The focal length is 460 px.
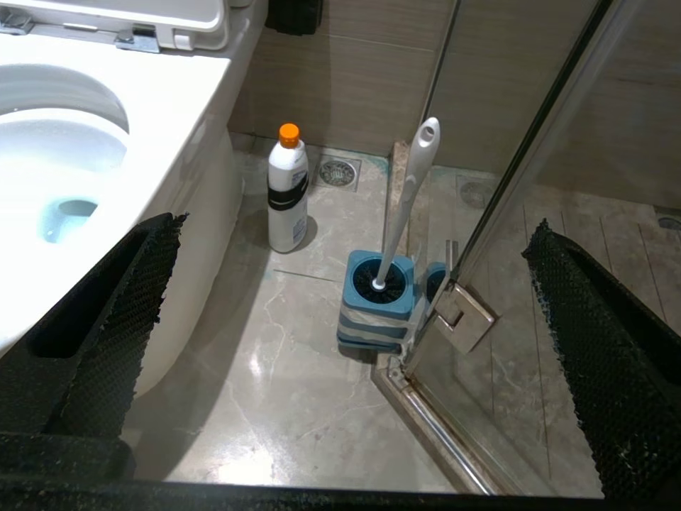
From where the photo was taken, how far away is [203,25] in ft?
1.703

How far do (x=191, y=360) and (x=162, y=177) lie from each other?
0.402 metres

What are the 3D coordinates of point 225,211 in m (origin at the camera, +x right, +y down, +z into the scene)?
(-0.215, -0.082, 0.837)

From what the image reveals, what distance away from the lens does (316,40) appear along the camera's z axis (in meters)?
0.864

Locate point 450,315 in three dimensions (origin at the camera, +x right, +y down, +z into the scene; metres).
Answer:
(0.121, 0.065, 0.510)

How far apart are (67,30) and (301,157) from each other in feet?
1.162

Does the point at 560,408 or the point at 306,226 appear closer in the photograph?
the point at 560,408

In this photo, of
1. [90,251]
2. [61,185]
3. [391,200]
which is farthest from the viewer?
[391,200]

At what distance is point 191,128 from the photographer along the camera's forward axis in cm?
48.6

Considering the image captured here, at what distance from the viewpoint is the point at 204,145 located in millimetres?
512

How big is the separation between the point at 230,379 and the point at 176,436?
117 millimetres

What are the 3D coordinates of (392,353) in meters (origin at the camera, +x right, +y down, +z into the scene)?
(0.082, 0.154, 0.727)

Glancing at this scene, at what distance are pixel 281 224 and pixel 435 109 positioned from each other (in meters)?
0.371

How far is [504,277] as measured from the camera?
42.0 cm

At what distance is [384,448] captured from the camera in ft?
2.285

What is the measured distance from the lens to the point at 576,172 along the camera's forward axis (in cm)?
32.3

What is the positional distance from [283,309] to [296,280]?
0.220 feet

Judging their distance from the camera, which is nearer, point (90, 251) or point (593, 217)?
point (593, 217)

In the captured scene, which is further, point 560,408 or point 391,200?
point 391,200

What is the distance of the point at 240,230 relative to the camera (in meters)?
0.918

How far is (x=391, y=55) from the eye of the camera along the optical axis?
0.870 metres

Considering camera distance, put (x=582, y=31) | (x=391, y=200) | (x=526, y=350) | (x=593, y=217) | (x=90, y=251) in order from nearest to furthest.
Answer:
(x=582, y=31), (x=593, y=217), (x=90, y=251), (x=526, y=350), (x=391, y=200)

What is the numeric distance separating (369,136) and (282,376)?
0.571 m
